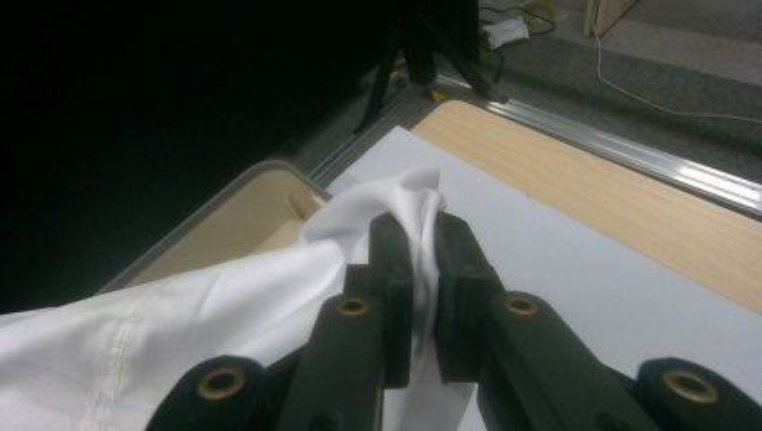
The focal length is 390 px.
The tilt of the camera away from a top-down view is 39°.
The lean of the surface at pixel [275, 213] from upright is 1°.
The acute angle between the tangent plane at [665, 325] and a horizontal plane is 1°.
